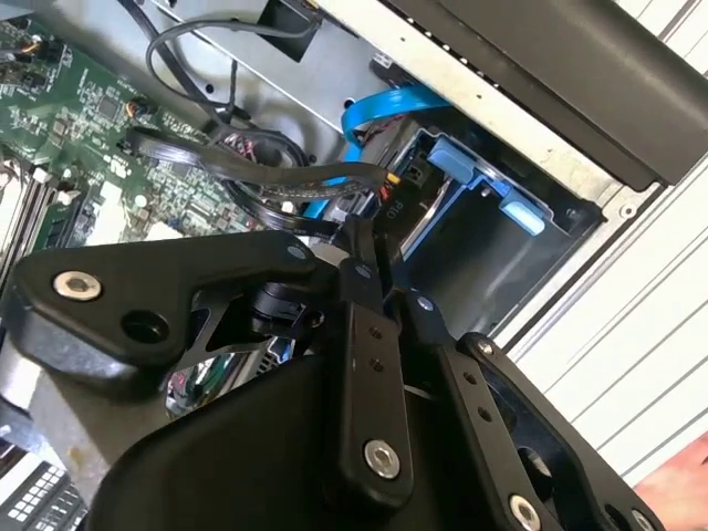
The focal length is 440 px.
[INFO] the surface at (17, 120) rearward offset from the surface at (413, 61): 17 cm.
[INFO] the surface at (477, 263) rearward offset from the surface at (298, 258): 11 cm.
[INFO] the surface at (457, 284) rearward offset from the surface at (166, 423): 16 cm.
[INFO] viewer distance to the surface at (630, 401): 35 cm.
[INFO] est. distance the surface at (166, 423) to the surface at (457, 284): 18 cm.
